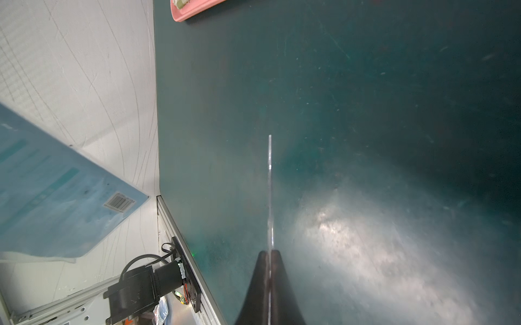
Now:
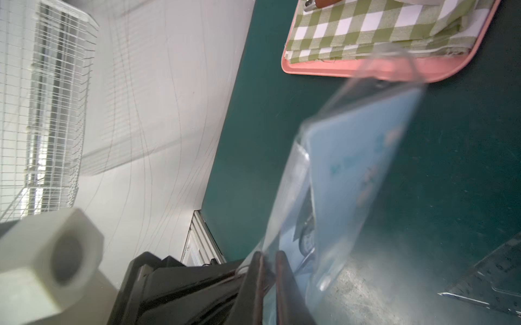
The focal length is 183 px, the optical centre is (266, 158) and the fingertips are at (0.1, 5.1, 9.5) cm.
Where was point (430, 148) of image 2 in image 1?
[280, 64]
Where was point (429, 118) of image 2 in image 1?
[276, 28]
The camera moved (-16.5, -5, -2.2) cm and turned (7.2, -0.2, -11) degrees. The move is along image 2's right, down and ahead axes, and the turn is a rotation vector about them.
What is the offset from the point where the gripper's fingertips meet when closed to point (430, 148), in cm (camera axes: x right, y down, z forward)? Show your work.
Same point in image 1: (280, 64)
Lens distortion: small
Corrected for the turn = (280, 64) rotated by (-7.2, 0.2, 11) degrees = (295, 95)
Disparity in x = 295 - 430 = -135 px
Pixels from centre = 295 - 266 = 29 px
Depth = (focal length · move right - pixels from centre · move ahead) / disparity = (183 · (-16.5) - 29 · (-2.2)) / (-135) = (-3019.5 - (-63.8)) / (-135) = -2955.7 / (-135) = 21.9 cm
Right of the camera = (x - centre x) · depth / focal length = (430 - 266) · 21.9 / 183 = 19.6 cm
Down from the camera = (y - centre y) · depth / focal length = (148 - 158) · 21.9 / 183 = -1.2 cm
From the fingertips = (right, down, depth) - fingertips = (19.6, -1.2, 21.9) - (0.1, 5.1, 9.5) = (19.5, -6.3, 12.4) cm
Is that point where the fingertips would close? no
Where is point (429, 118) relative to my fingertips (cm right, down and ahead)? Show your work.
Same point in image 1: (276, 28)
Lens distortion: small
Corrected for the turn = (276, 28) rotated by (-7.2, 0.2, 11) degrees = (297, 64)
Disparity in x = 297 - 429 = -132 px
Pixels from centre = 297 - 266 = 31 px
Depth = (focal length · move right - pixels from centre · move ahead) / disparity = (183 · (-16.5) - 31 · (-2.2)) / (-132) = (-3019.5 - (-68.2)) / (-132) = -2951.3 / (-132) = 22.4 cm
Right of the camera ≈ 20.0 cm
Down from the camera ≈ -4.5 cm
From the fingertips = (right, down, depth) - fingertips = (20.0, -4.5, 22.4) - (0.1, 5.1, 9.5) = (19.9, -9.6, 12.9) cm
Is that point where the fingertips would close? no
